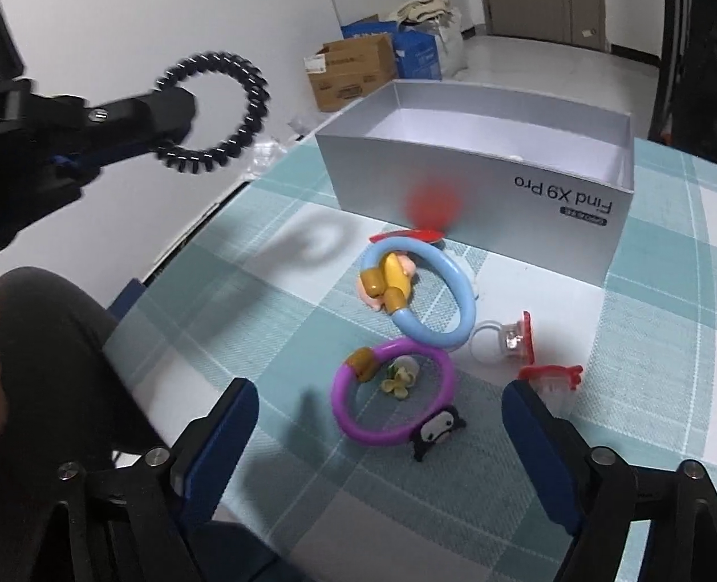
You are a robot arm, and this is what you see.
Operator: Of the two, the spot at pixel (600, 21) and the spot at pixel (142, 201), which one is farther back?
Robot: the spot at pixel (600, 21)
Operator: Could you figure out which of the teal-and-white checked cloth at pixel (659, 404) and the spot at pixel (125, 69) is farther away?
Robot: the spot at pixel (125, 69)
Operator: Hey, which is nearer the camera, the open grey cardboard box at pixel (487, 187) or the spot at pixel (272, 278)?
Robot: the open grey cardboard box at pixel (487, 187)
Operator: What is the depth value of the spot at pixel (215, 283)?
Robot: 23.3 cm
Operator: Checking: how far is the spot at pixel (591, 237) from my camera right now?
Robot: 13.8 cm
